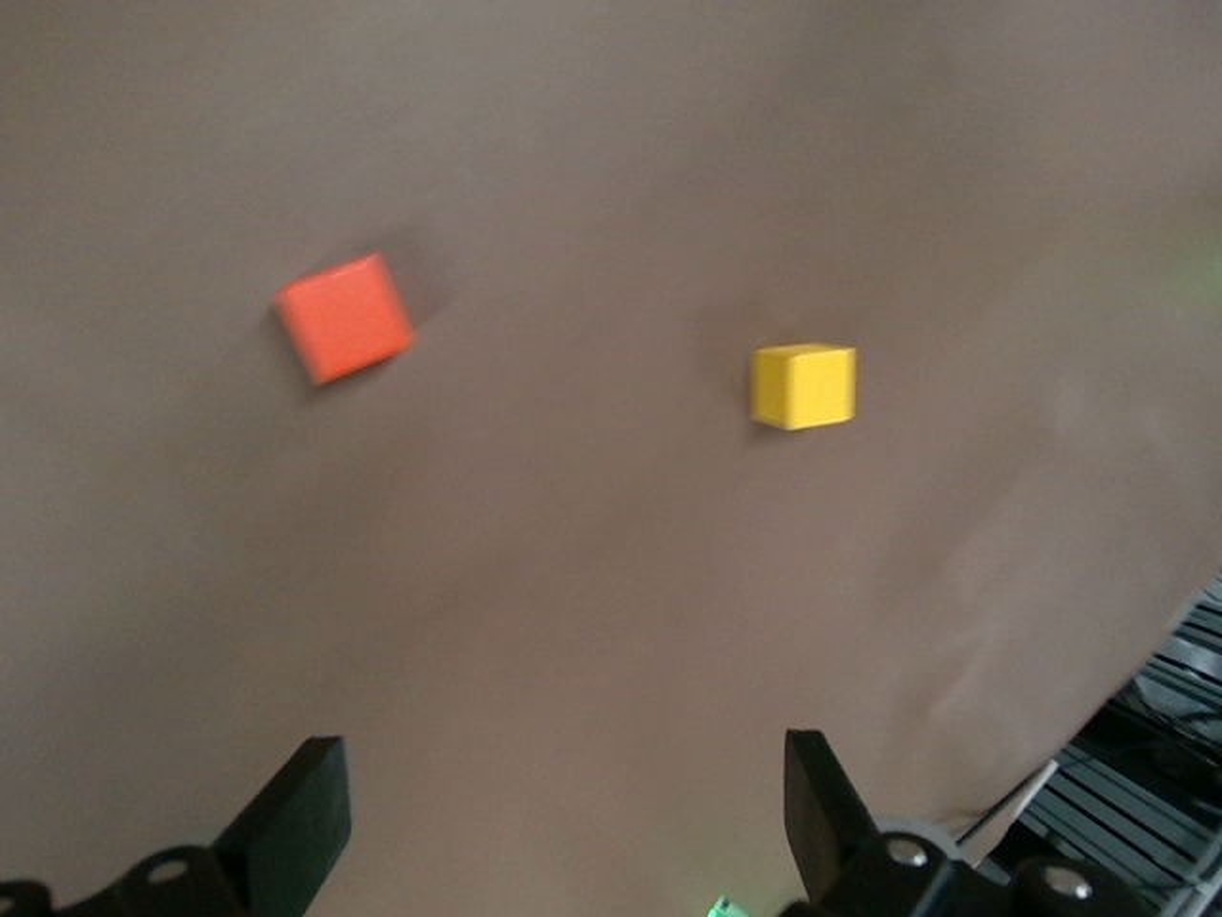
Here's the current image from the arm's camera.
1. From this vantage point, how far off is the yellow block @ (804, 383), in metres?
0.497m.
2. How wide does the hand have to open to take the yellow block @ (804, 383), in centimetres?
6.9cm.
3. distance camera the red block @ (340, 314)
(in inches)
14.9in.
